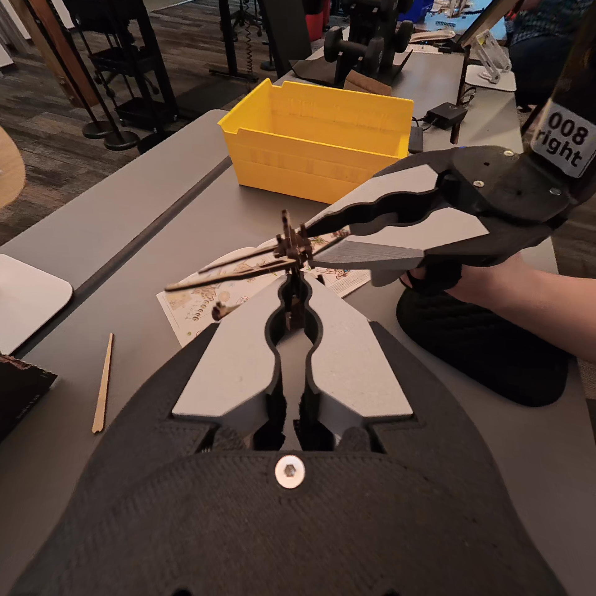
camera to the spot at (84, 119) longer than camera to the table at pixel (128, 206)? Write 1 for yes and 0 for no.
1
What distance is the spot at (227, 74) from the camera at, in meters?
2.645
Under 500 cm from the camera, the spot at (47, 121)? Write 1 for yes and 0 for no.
1
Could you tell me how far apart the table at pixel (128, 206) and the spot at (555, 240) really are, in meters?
2.084
